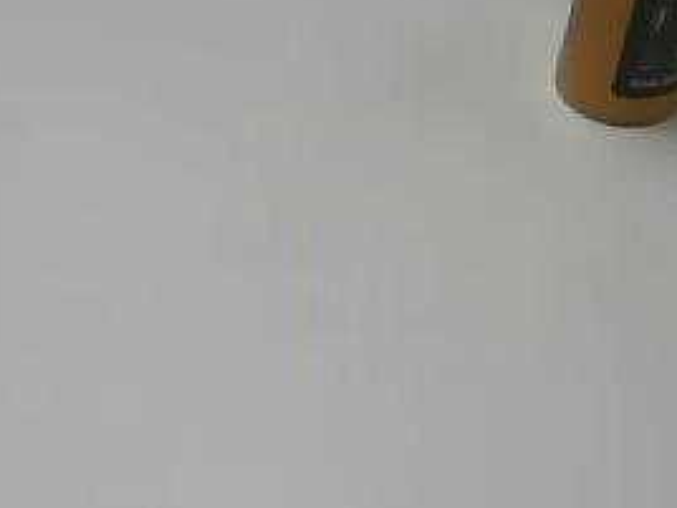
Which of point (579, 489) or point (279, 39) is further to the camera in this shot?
point (279, 39)

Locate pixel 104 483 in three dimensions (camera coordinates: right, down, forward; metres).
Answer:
(-0.075, 0.074, 0.394)

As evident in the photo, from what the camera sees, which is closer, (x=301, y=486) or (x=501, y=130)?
(x=301, y=486)

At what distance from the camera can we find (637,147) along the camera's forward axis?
507mm

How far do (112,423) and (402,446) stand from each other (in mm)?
97

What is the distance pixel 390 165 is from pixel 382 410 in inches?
4.78

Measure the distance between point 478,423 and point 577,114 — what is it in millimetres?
164

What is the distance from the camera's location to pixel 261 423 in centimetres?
41.1

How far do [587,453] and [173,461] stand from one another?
13.4cm

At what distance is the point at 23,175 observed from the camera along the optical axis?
495 millimetres

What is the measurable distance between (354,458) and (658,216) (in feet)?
0.526

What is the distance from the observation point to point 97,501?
0.388 meters

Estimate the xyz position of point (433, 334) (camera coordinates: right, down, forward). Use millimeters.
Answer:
(33, 29, 438)

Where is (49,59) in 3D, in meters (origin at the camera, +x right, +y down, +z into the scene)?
(-0.128, -0.086, 0.547)

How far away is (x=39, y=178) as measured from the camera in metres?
0.493

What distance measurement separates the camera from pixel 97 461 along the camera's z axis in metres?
0.399

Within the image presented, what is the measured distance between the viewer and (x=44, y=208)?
481 mm

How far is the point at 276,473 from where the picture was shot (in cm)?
39.7

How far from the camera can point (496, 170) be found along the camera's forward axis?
49.7cm

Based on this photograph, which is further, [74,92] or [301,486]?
[74,92]

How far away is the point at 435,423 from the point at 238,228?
114 millimetres
